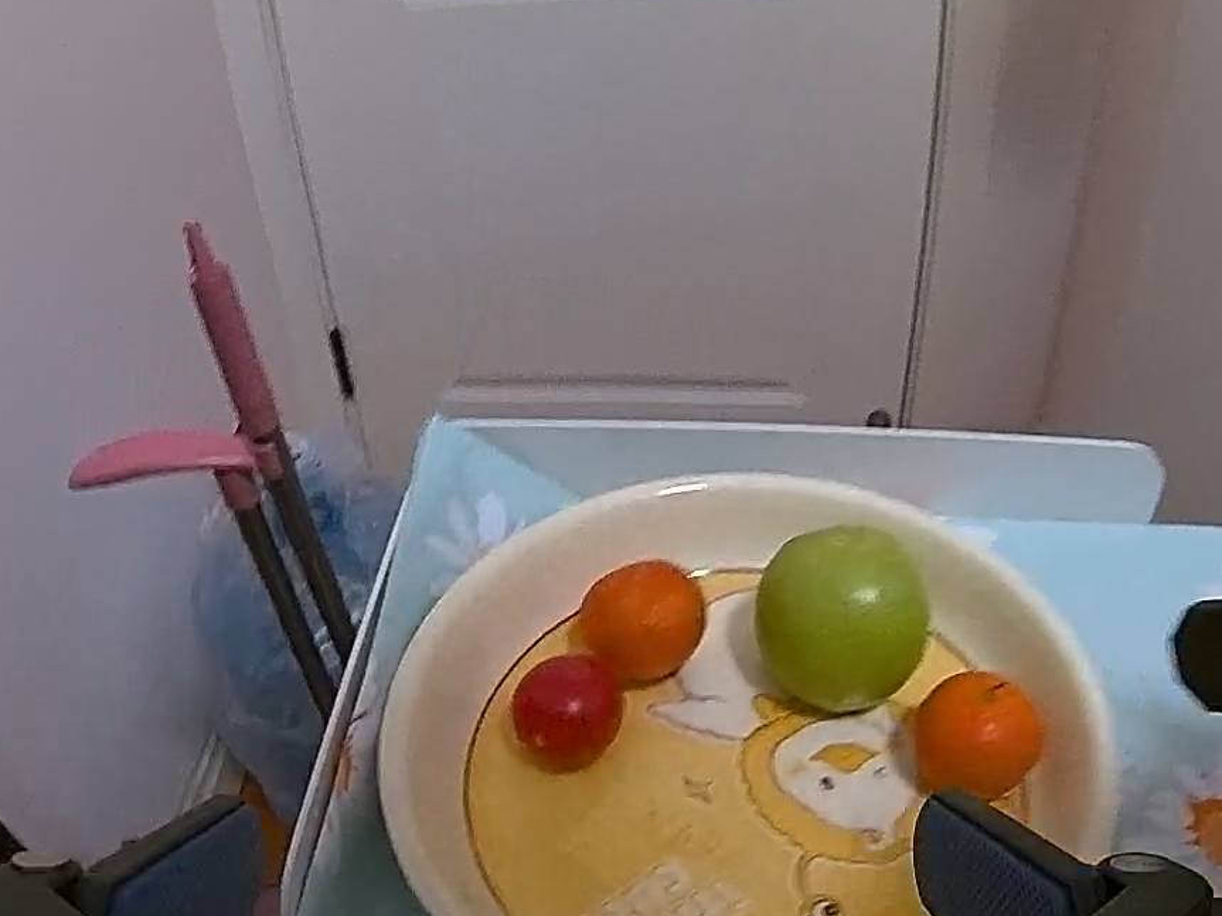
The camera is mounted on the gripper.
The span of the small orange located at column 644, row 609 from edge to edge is 4cm.
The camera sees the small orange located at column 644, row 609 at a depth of 31cm.
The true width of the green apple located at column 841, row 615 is 5cm.
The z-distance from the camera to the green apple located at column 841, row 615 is 29cm.
